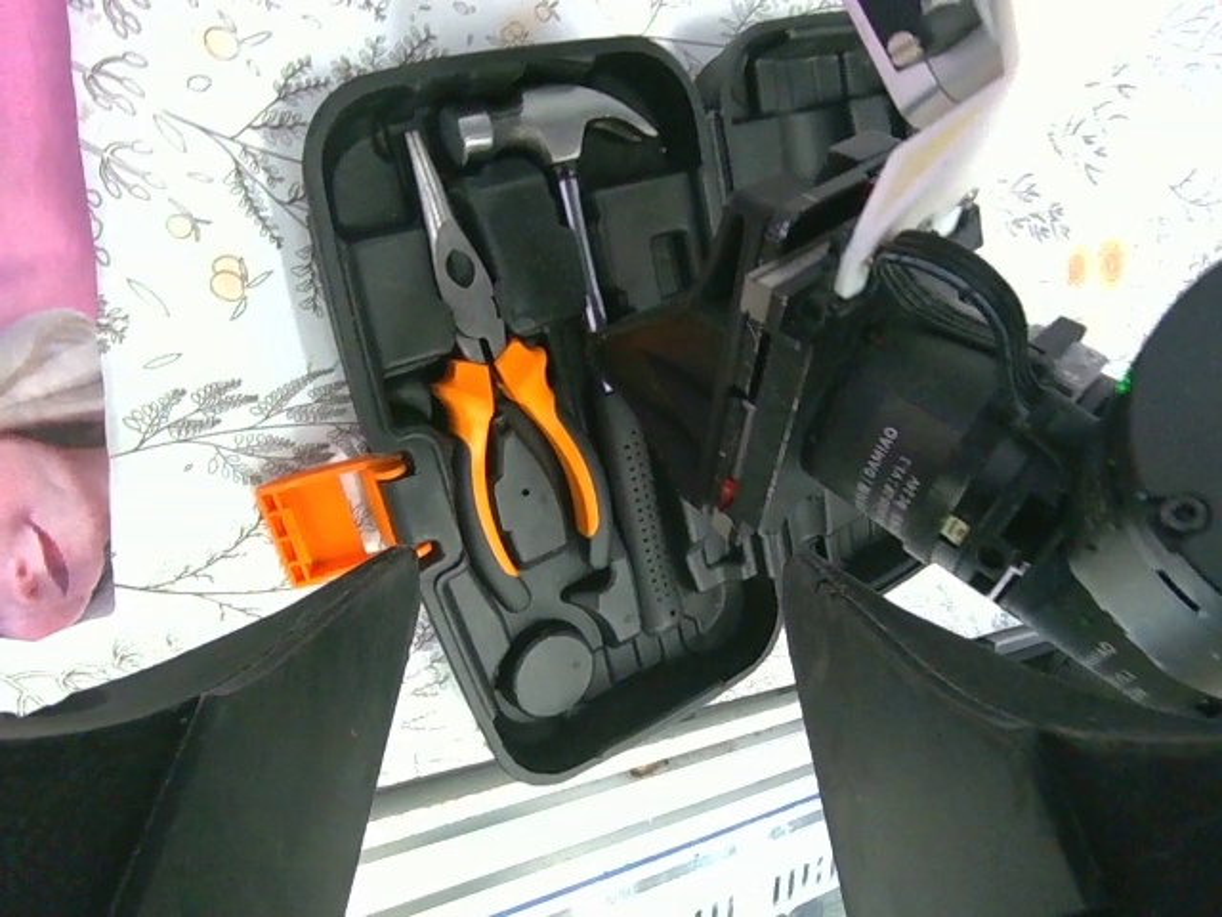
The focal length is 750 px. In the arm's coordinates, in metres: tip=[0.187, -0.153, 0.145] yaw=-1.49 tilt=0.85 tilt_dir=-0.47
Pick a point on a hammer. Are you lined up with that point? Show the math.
Hammer: at (548, 119)
Spot straight below the gripper: (435, 477)
Gap right in the picture ≈ 0.044 m
Gap up in the picture ≈ 0.116 m
Picture right, in the arm's axes = (cos(yaw), sin(yaw)) = (cos(-1.49), sin(-1.49)) = (0.081, -0.997)
Picture up, in the arm's axes = (-sin(yaw), cos(yaw)) = (0.997, 0.081)
Move = gap right × picture right + gap up × picture up = 0.044 × (0.081, -0.997) + 0.116 × (0.997, 0.081) = (0.119, -0.034) m
Target = tip + move = (0.187, -0.153) + (0.119, -0.034) = (0.306, -0.187) m
Distance to move = √(0.119² + (-0.034)²) = 0.124 m
Lined up (within 0.02 m)? 0.124 ≥ 0.02, so no
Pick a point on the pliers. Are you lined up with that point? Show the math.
Pliers: at (499, 362)
Spot straight below the gripper: (435, 477)
Gap right in the picture ≈ 0.026 m
Gap up in the picture ≈ 0.036 m
Picture right, in the arm's axes = (cos(yaw), sin(yaw)) = (cos(-1.49), sin(-1.49)) = (0.081, -0.997)
Picture up, in the arm's axes = (-sin(yaw), cos(yaw)) = (0.997, 0.081)
Move = gap right × picture right + gap up × picture up = 0.026 × (0.081, -0.997) + 0.036 × (0.997, 0.081) = (0.038, -0.023) m
Target = tip + move = (0.187, -0.153) + (0.038, -0.023) = (0.225, -0.176) m
Distance to move = √(0.038² + (-0.023)²) = 0.044 m
Lined up (within 0.02 m)? 0.044 ≥ 0.02, so no
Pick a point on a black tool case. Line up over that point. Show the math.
Black tool case: at (562, 677)
Spot straight below the gripper: (435, 477)
Gap right in the picture ≈ 0.052 m
Gap up in the picture ≈ -0.086 m
Picture right, in the arm's axes = (cos(yaw), sin(yaw)) = (cos(-1.49), sin(-1.49)) = (0.081, -0.997)
Picture up, in the arm's axes = (-sin(yaw), cos(yaw)) = (0.997, 0.081)
Move = gap right × picture right + gap up × picture up = 0.052 × (0.081, -0.997) + (-0.086) × (0.997, 0.081) = (-0.082, -0.059) m
Target = tip + move = (0.187, -0.153) + (-0.082, -0.059) = (0.105, -0.212) m
Distance to move = √((-0.082)² + (-0.059)²) = 0.101 m
Already lined up (within 0.02 m)? 0.101 ≥ 0.02, so no
